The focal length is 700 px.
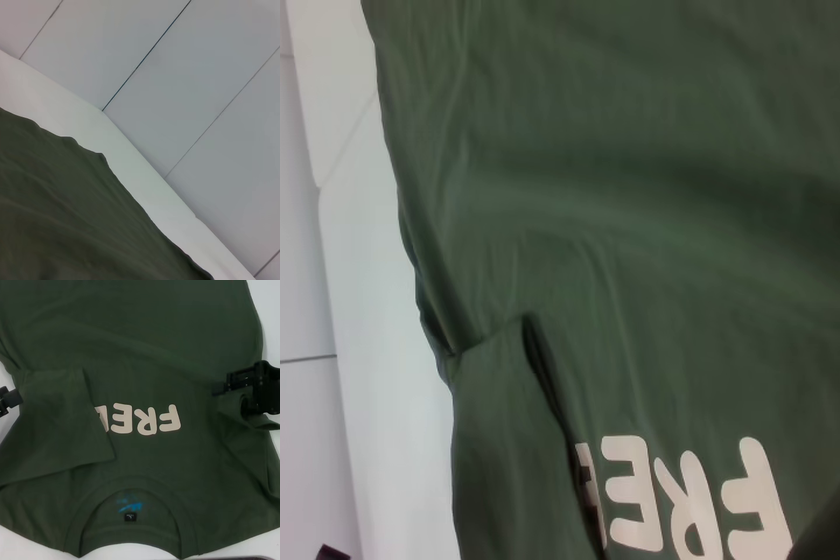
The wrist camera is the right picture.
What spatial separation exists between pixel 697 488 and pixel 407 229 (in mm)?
344

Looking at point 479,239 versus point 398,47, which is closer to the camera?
point 479,239

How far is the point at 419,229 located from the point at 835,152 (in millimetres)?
369

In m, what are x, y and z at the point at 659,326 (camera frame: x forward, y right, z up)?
(0.302, 0.043, -0.020)

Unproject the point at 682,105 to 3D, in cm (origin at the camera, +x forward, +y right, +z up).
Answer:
(27.8, 4.8, 6.8)

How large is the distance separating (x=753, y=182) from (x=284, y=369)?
70.8 centimetres

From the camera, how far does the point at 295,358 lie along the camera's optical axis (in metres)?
0.836

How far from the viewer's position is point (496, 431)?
42.3 centimetres

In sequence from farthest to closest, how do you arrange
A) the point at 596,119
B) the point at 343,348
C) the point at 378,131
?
the point at 343,348 > the point at 378,131 > the point at 596,119

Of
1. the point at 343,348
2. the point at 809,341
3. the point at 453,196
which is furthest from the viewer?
the point at 343,348

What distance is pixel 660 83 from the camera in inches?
11.36

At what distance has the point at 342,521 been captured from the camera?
2.696 feet

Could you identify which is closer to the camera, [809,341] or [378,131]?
[809,341]

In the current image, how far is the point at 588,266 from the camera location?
1.135ft

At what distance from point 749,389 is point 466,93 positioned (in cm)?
27.8

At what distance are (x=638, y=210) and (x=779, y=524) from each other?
136 millimetres

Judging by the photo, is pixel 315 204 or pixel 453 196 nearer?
pixel 453 196

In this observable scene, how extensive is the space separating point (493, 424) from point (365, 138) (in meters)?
0.353

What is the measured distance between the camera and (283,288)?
0.846 metres

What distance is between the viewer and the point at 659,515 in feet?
1.022

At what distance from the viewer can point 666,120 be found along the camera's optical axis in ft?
0.942

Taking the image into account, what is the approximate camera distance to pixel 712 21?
262mm

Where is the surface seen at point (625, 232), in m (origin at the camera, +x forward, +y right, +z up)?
(0.316, 0.030, 0.021)
